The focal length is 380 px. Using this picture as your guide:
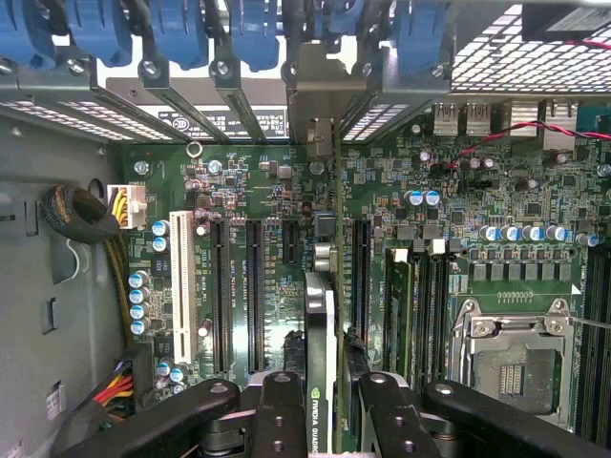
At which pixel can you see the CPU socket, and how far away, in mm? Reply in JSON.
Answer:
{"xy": [511, 352], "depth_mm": 227}

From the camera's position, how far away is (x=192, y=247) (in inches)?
8.43

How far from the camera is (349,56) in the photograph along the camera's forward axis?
10.5cm

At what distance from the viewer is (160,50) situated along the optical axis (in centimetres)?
9.5

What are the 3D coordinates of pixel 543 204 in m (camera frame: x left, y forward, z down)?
(-0.142, 0.222, -0.017)

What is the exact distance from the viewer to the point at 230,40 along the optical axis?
0.332 ft

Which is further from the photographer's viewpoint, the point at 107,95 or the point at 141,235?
the point at 141,235

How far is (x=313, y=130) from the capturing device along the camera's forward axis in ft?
0.519

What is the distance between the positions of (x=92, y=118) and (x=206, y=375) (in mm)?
154

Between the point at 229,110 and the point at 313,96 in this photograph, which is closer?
the point at 313,96

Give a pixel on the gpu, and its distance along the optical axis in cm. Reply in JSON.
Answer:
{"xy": [323, 305], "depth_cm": 14.3}

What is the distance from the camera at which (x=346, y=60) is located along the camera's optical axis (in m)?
0.105

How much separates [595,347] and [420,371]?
0.362 ft

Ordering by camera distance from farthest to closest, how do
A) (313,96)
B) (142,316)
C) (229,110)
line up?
(142,316) → (229,110) → (313,96)

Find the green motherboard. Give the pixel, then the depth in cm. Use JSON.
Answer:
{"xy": [258, 191], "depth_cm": 21.7}

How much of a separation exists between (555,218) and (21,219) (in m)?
0.271

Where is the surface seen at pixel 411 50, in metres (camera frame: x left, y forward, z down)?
(-0.028, 0.096, -0.047)

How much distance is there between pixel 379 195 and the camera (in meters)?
0.219

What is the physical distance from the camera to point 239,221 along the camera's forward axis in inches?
8.58

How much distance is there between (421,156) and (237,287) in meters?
0.129
